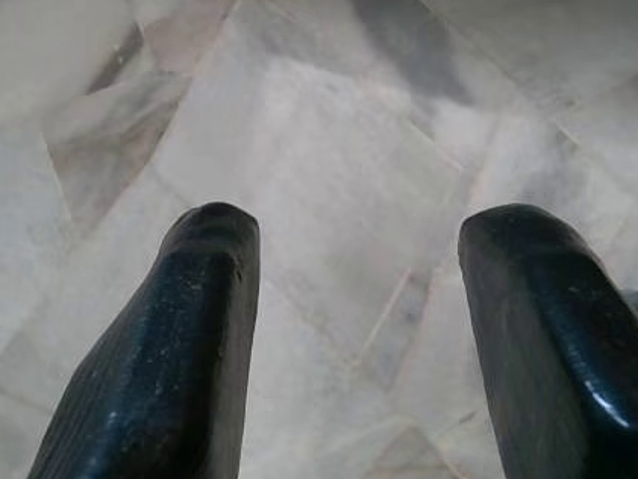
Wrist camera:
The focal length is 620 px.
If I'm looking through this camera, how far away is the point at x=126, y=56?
0.719 m.

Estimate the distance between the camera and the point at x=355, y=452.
0.651 m.

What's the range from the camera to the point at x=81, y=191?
0.718 m.

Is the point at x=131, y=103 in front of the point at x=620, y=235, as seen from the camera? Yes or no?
No.

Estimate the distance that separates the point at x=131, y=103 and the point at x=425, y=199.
0.361 m.

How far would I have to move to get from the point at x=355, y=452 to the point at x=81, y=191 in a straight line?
0.427 m.

